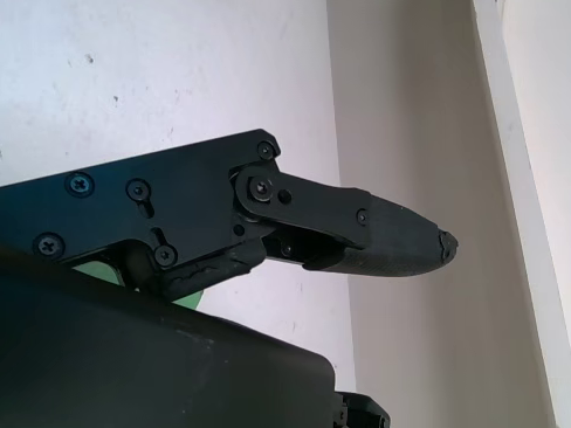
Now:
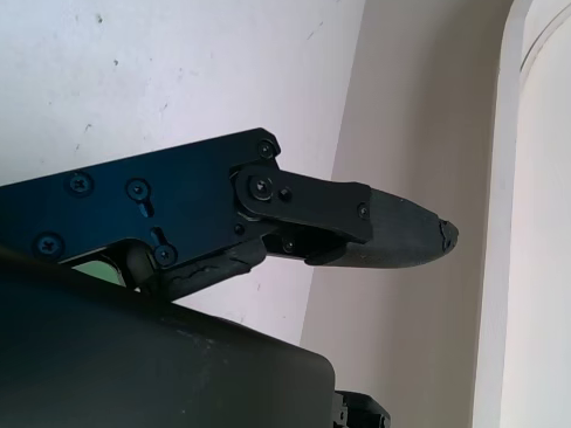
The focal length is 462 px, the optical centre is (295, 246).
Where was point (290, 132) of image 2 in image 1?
[284, 130]
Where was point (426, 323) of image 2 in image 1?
[472, 283]
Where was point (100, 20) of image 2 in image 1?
[90, 60]
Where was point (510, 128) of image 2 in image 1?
[505, 68]
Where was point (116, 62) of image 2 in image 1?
[116, 98]
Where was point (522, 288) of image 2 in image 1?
[557, 223]
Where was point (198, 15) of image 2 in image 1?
[178, 34]
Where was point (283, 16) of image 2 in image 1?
[255, 17]
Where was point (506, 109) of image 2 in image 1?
[495, 50]
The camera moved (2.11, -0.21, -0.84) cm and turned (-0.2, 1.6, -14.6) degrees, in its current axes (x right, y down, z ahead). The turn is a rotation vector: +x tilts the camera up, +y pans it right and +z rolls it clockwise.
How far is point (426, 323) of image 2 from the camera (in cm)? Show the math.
Same point in image 1: (472, 283)
Lens distortion: small
Without the rotation = (472, 283) rotated by (0.2, -1.6, 14.6) degrees = (443, 322)
Disparity in x = 443 - 426 = 17 px
Pixels from centre = 443 - 295 = 148 px
Depth = (focal length * move right - pixels from centre * move ahead) / disparity = (462 * 2.11 - 148 * (-0.84)) / 17 = (974.82 - (-124.32)) / 17 = 1099.14 / 17 = 64.7 cm
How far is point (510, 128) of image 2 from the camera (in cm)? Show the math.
Same point in image 1: (505, 68)
Lens distortion: small
Without the rotation = (505, 68) rotated by (0.2, -1.6, 14.6) degrees = (528, 125)
Disparity in x = 528 - 510 = 18 px
Pixels from centre = 528 - 295 = 233 px
Depth = (focal length * move right - pixels from centre * move ahead) / disparity = (462 * 2.11 - 233 * (-0.84)) / 18 = (974.82 - (-195.72)) / 18 = 1170.54 / 18 = 65.0 cm
